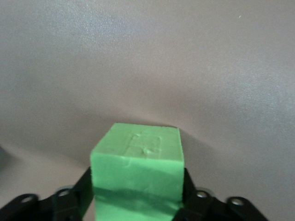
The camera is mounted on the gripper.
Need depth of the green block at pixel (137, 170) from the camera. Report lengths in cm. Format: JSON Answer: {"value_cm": 11.0}
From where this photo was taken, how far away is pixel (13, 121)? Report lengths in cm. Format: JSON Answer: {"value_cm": 17.8}
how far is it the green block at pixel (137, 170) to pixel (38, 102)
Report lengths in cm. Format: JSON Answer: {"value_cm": 12.5}
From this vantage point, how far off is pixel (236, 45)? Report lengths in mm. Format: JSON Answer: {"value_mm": 143}
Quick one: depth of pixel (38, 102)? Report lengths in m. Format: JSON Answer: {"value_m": 0.171}
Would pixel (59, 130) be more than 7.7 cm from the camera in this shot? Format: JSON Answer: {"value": true}
